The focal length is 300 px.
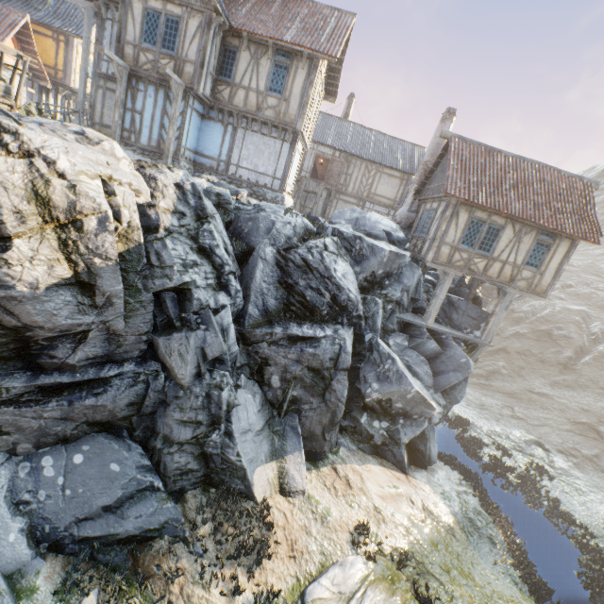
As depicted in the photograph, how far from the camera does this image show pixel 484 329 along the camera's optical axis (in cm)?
1606

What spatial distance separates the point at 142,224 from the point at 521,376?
108 feet

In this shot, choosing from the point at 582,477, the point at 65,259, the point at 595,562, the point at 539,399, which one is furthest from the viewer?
the point at 539,399

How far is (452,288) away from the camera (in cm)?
1861

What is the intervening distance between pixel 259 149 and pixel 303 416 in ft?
42.3

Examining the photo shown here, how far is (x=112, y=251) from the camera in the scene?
241 inches

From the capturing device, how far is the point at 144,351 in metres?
7.40

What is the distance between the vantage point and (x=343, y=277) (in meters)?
11.3

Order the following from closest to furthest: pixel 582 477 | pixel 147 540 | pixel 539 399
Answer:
1. pixel 147 540
2. pixel 582 477
3. pixel 539 399

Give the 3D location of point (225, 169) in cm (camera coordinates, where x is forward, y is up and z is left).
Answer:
(1572, 690, 400)

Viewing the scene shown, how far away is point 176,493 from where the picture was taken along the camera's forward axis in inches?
296

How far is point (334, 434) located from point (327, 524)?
3.02 meters

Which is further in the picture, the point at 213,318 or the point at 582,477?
the point at 582,477

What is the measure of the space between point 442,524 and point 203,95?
66.6ft

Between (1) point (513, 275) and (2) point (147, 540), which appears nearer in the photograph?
(2) point (147, 540)

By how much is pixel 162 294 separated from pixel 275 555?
6983mm

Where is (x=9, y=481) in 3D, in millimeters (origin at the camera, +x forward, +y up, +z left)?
(6012, -3579, 5814)

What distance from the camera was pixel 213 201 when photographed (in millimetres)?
9953

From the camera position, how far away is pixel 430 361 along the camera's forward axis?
1584cm

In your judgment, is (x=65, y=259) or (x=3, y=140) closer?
(x=3, y=140)

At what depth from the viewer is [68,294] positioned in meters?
5.88

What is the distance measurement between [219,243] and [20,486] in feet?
22.1

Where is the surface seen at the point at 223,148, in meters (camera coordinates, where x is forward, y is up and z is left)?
(15.52, 7.88, 4.05)
